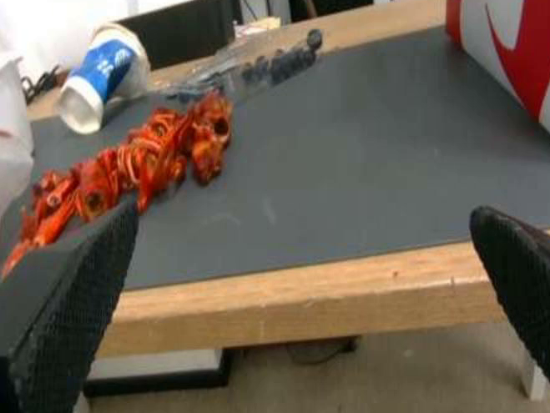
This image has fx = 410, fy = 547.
Query: Measure the straight-line distance from pixel (152, 256) to the blue-and-white paper cup at (99, 74). A rough figure will do.
Result: 31 centimetres
Query: camera to the blue-and-white paper cup at (99, 74) distance pls
A rough figure will do.
Result: 50 centimetres
Query: Tell me how far into the scene pixel (152, 256) sits, measured from the camera. A rough figure will do.
Result: 27 centimetres
Query: From where the camera stands, is pixel (58, 356) or pixel (300, 71) closer?
Result: Pixel (58, 356)
Query: For pixel (391, 132) and pixel (541, 290), which is farther from the camera?
Result: Pixel (391, 132)
Query: Camera-to-pixel (219, 172) range? A rough figure will do.
Result: 34 centimetres
Query: Give me the direct distance from pixel (391, 132) to pixel (219, 172). A rough figure will do.
Result: 14 centimetres
Query: Give me the range from the camera to pixel (148, 260). A rough figure will do.
Result: 27 centimetres
